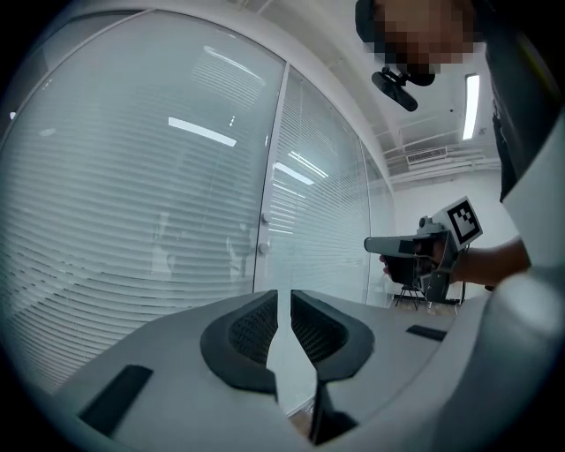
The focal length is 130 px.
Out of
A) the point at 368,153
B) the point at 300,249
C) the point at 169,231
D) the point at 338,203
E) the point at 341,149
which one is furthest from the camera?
the point at 368,153

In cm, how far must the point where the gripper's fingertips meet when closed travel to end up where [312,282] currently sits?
50.3

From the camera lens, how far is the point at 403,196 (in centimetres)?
275.1

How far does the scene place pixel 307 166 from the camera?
59.7 centimetres

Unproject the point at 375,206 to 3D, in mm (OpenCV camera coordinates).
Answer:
(1076, -221, 1373)

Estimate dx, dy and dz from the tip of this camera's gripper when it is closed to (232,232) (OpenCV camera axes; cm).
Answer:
(-15.4, -3.1, 25.7)

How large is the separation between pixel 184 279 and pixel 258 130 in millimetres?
548

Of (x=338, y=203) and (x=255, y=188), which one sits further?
(x=338, y=203)

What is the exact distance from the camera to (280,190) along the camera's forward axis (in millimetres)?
481

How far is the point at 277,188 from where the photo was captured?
18.65 inches

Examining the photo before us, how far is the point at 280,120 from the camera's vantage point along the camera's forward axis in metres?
0.511

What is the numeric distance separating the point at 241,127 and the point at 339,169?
677 mm

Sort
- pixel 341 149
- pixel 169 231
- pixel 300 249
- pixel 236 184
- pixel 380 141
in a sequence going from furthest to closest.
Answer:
1. pixel 380 141
2. pixel 341 149
3. pixel 300 249
4. pixel 236 184
5. pixel 169 231

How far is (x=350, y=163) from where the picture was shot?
98.8 cm

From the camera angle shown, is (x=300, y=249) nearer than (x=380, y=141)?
Yes

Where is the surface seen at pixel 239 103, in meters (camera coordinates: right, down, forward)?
(-0.170, -0.471, 0.397)

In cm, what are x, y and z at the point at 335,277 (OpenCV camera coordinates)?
(28.2, 29.0, 67.8)

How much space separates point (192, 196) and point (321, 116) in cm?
100.5

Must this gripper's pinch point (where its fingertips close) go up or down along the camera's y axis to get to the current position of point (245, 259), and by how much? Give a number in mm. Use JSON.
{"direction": "down", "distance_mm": 51}

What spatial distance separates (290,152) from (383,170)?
8.700ft

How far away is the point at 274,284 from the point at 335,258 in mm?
413

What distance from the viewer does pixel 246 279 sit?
0.378 m

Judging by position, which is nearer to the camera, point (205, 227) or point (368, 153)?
point (205, 227)

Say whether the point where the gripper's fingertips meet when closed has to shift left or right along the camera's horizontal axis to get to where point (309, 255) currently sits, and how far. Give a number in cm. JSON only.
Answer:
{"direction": "right", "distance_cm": 10.2}

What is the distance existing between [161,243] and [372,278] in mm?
1556

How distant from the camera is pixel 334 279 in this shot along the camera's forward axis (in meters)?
0.673

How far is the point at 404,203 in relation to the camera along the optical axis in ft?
8.858
